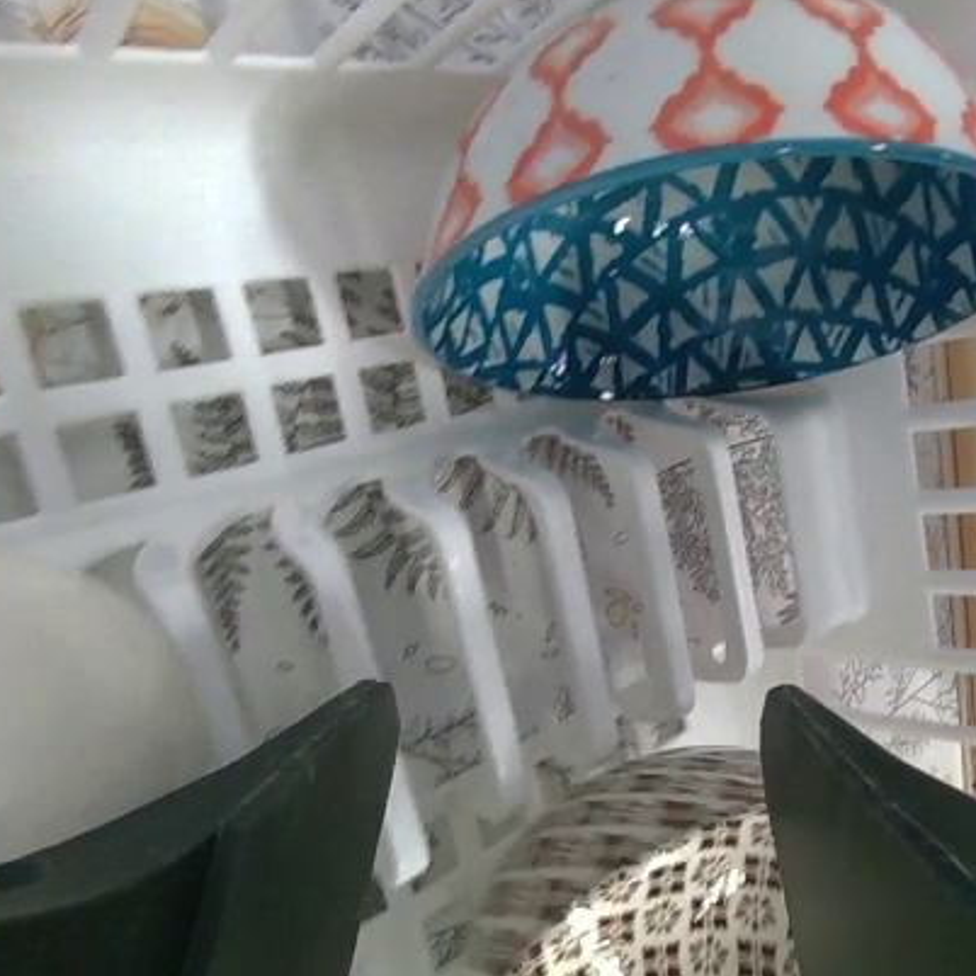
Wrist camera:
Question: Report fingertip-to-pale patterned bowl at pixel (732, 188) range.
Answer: 0.138 metres

